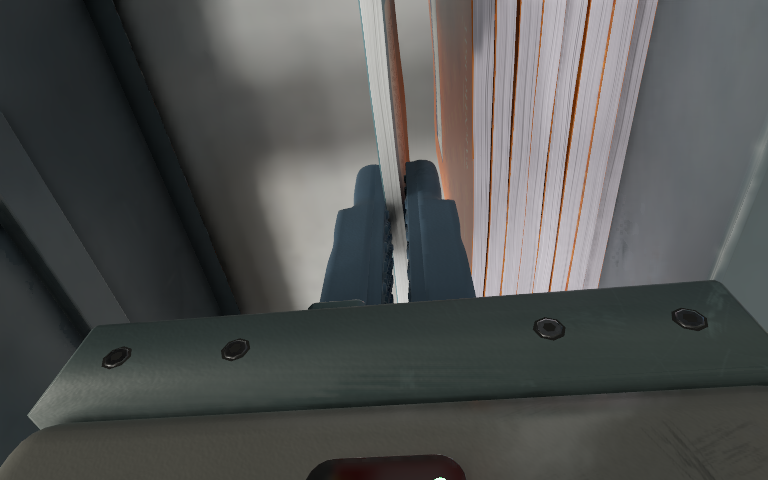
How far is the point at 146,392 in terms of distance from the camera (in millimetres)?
69

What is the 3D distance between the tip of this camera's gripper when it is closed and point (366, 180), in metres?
0.019

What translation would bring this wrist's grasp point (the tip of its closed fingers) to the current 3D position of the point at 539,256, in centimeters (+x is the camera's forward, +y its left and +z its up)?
(2.8, -6.1, -2.6)

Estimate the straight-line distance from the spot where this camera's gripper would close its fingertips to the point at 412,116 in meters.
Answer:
0.356

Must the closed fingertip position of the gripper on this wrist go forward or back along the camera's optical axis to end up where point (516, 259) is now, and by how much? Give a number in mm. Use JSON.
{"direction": "forward", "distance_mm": 27}

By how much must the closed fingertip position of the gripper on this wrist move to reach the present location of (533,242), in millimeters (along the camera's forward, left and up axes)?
(23, -56, -20)

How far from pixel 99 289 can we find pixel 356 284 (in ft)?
1.255

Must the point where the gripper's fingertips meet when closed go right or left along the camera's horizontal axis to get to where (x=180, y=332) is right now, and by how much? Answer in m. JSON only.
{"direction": "left", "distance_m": 0.041}

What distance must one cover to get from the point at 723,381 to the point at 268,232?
1.861ft

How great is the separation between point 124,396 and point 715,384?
0.085 m

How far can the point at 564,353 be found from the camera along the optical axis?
66mm

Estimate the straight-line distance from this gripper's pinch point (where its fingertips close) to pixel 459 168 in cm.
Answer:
6.1

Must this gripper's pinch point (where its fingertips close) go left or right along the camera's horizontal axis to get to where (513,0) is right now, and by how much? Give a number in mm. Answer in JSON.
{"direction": "right", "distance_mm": 32}

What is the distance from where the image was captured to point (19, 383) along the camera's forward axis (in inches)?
12.94

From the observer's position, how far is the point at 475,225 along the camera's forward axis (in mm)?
179

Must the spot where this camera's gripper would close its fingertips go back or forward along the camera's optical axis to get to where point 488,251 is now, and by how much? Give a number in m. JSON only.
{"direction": "forward", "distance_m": 0.026}

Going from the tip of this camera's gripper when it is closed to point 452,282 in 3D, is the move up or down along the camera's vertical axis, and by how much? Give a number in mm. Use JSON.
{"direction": "down", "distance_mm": 29}

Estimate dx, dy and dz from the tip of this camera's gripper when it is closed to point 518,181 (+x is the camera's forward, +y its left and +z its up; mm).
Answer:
(5, -45, 3)

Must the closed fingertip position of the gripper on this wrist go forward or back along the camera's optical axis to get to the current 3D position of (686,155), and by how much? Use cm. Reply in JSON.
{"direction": "back", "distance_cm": 3.6}

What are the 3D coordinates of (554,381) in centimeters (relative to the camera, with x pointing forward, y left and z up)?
(6.2, -2.3, -2.0)
